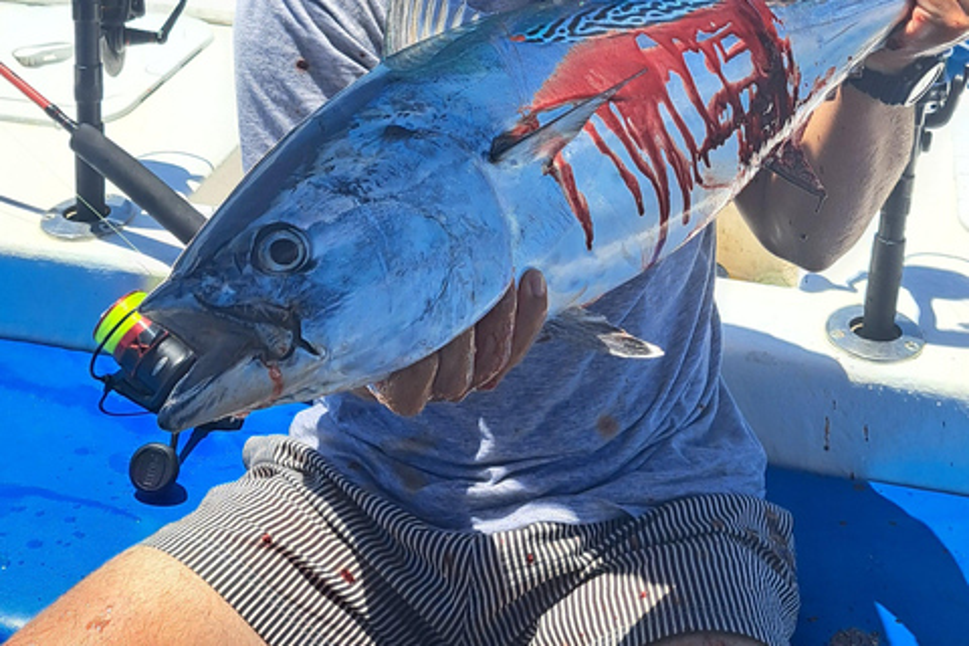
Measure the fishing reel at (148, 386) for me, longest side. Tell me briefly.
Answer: Probably 0.14 m.
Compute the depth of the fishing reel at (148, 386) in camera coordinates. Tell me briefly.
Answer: I'd estimate 1.23 m.
